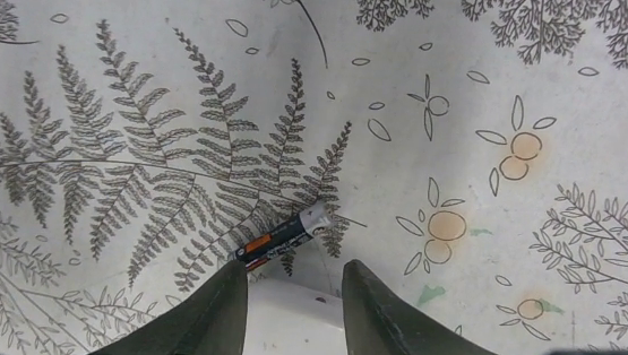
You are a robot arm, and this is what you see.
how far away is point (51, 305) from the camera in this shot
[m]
0.203 metres.
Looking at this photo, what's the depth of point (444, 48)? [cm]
Roughly 16.2 centimetres.
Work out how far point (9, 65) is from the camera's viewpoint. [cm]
18.5 centimetres, roughly.
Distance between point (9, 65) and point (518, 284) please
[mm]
About 206 millimetres, straight-line.
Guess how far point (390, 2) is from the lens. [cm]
16.2 centimetres, roughly.
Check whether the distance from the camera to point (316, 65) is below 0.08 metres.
no
